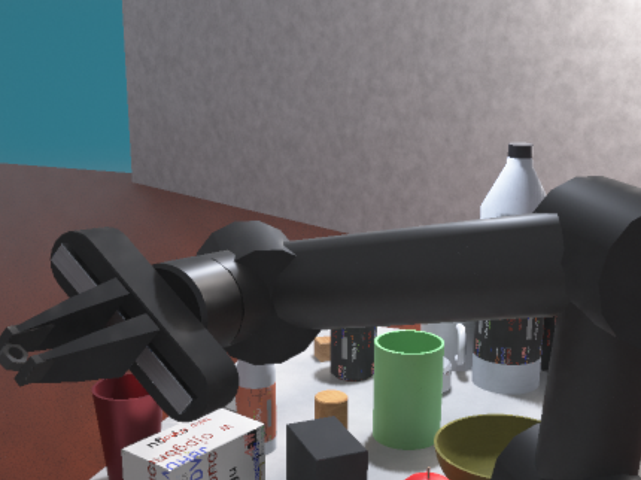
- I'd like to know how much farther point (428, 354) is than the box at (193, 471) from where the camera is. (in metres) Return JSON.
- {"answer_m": 0.142}
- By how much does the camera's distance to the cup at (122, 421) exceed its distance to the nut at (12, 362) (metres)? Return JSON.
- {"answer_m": 0.392}
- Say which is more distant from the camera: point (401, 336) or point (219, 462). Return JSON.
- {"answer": "point (401, 336)"}
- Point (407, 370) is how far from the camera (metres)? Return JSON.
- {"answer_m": 0.954}
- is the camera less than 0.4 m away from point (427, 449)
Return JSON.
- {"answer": false}
